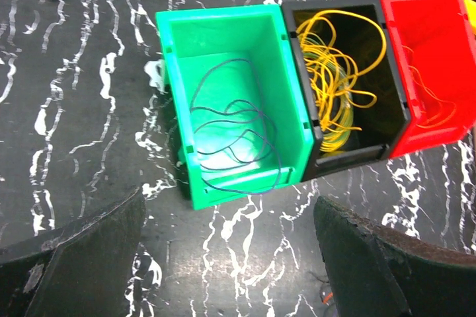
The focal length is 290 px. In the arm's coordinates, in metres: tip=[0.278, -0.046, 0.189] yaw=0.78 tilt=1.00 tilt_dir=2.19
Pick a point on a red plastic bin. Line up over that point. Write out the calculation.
Red plastic bin: at (430, 31)
Where the gripper would land: (196, 193)
Gap right in the image ≈ 0.303 m
Gap up in the image ≈ 0.212 m
Image right, in the arm's axes = (cos(yaw), sin(yaw)) = (cos(0.78), sin(0.78)) = (0.711, 0.703)
Image up, in the arm's axes = (-sin(yaw), cos(yaw)) = (-0.703, 0.711)
Move = gap right * image right + gap up * image up = 0.303 * (0.711, 0.703) + 0.212 * (-0.703, 0.711) = (0.066, 0.364) m
Target = tip + move = (0.278, -0.046) + (0.066, 0.364) = (0.344, 0.318) m
Distance to move = sqrt(0.066^2 + 0.364^2) = 0.370 m
Lined up before the move (within 0.02 m)? 0.370 >= 0.02, so no
